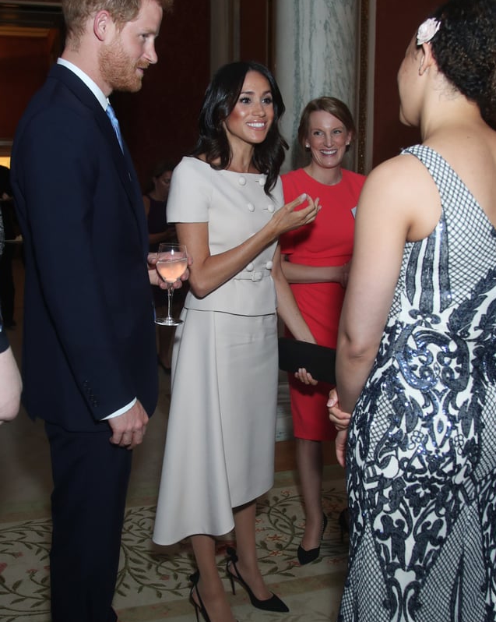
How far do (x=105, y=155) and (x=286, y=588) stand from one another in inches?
72.5

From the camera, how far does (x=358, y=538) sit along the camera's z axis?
5.37 ft

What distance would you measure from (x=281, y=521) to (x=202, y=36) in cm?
642

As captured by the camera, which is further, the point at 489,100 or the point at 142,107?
the point at 142,107

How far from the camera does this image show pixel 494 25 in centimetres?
149

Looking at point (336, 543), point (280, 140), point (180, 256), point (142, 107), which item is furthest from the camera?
point (142, 107)

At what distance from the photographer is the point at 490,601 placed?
1690 millimetres

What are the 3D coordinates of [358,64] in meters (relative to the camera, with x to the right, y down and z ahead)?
(0.81, -1.80, 5.79)

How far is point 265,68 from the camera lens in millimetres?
2594

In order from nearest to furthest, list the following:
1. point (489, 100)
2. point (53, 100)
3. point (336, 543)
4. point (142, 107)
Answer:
point (489, 100) → point (53, 100) → point (336, 543) → point (142, 107)

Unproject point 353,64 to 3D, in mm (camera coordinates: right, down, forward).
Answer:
(564, -1310, 4207)

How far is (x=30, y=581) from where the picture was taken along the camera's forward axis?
299 centimetres

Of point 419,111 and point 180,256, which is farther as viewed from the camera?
point 180,256

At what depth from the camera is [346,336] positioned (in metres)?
1.63

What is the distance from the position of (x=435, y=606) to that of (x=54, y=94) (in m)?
1.41

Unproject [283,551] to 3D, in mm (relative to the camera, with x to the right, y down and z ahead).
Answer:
(150, 1005, 3227)

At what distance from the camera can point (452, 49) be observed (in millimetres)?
1509

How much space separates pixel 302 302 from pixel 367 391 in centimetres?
157

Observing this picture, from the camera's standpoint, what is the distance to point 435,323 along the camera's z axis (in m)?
1.53

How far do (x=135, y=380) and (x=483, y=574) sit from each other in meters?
0.95

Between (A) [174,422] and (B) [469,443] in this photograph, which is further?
(A) [174,422]

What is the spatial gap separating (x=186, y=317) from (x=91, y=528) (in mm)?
794

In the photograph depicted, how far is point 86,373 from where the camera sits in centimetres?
181
